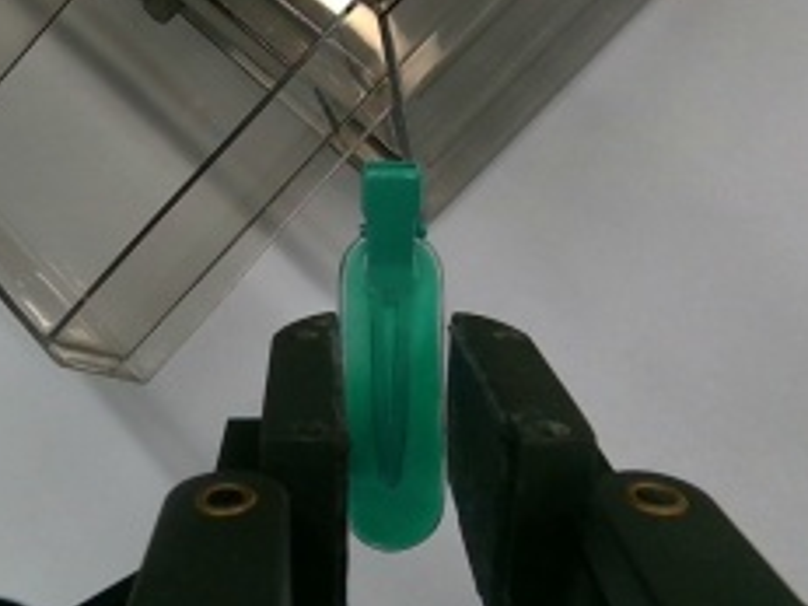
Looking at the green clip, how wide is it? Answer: around 12 mm
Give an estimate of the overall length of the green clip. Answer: around 49 mm
